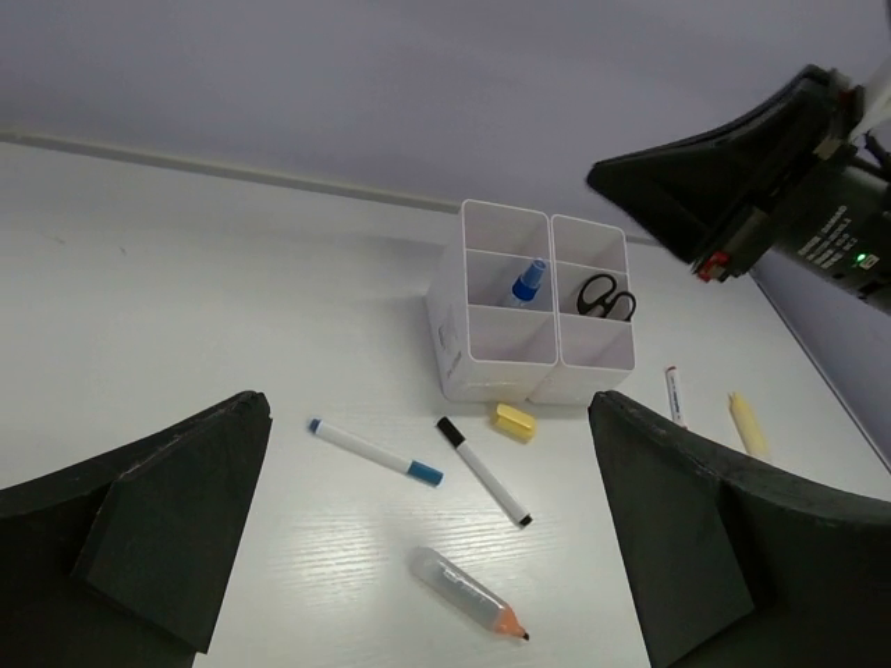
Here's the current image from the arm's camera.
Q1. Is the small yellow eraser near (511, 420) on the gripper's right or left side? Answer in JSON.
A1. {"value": "right"}

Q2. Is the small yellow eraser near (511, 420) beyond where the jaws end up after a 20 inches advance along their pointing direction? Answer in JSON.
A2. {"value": false}

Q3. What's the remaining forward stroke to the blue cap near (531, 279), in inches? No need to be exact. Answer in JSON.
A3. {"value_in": 11}

